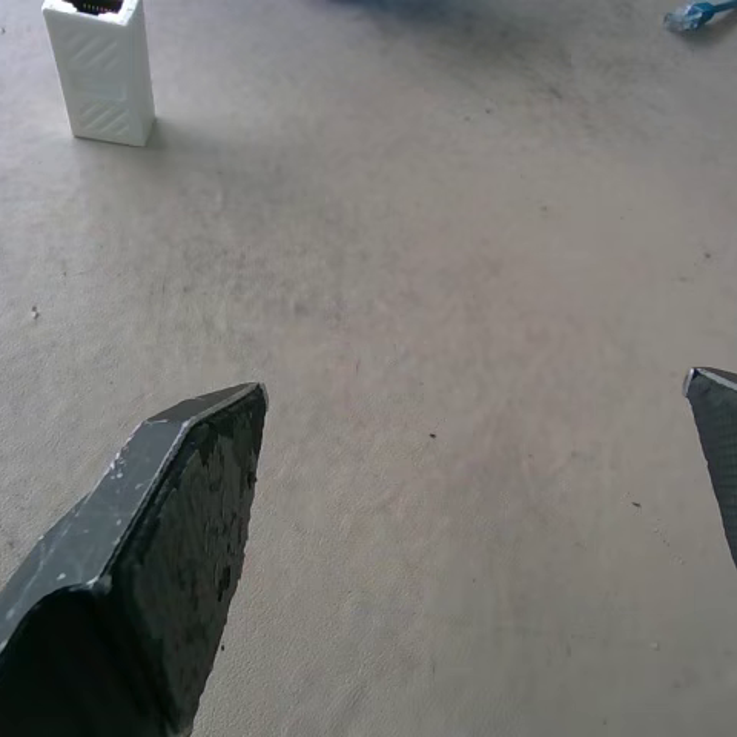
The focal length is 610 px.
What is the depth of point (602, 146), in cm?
23.7
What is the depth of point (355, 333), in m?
0.156
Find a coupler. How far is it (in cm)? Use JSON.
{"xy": [103, 69], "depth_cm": 15.6}
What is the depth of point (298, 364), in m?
0.147
